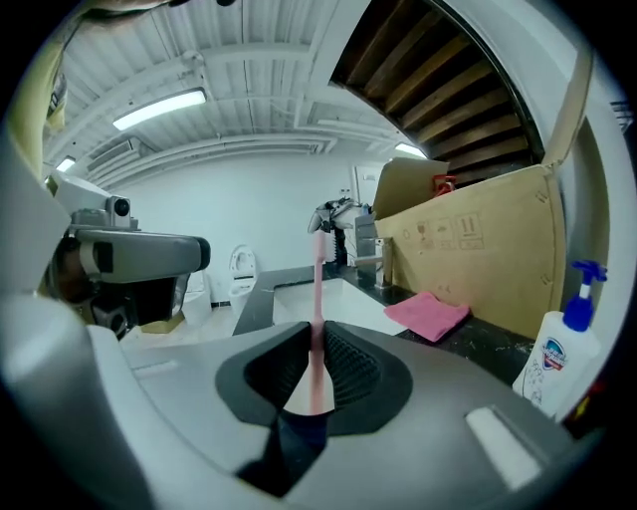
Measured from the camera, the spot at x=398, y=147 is 2.3 m away.
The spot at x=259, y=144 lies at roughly 1.9 m from the camera.
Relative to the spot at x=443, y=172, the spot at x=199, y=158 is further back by 1.3 m.
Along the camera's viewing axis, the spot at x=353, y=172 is 2.6 m out.
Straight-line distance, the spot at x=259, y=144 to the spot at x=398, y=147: 2.4 m.
